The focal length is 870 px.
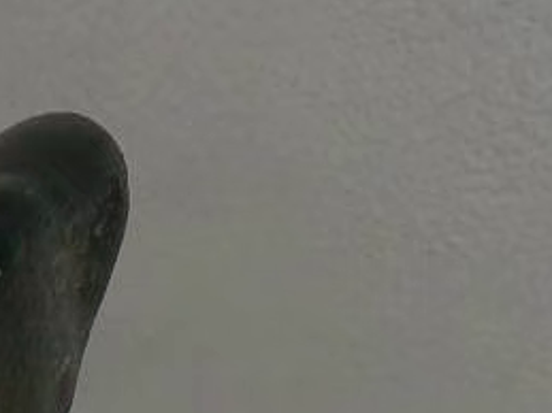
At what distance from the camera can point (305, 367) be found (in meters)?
0.29

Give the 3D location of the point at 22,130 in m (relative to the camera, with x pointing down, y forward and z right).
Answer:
(-0.008, 0.096, -0.028)

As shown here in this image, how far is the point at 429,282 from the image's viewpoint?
0.798 feet

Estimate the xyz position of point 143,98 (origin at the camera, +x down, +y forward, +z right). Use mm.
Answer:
(-28, 222, -33)

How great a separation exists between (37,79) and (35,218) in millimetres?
159

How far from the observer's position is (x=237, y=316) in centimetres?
27.9

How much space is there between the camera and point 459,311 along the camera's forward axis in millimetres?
249

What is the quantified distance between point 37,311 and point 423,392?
8.72 inches

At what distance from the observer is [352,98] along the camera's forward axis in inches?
8.03

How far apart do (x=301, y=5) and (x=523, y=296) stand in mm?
105

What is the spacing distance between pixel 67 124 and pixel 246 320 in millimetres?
186

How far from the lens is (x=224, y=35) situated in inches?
7.88

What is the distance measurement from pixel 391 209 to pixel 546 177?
0.04m

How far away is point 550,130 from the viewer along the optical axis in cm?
19.5

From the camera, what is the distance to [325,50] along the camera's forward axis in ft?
0.64

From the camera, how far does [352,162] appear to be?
0.22m

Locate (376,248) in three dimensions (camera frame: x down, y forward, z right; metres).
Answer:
(0.011, 0.239, 0.028)
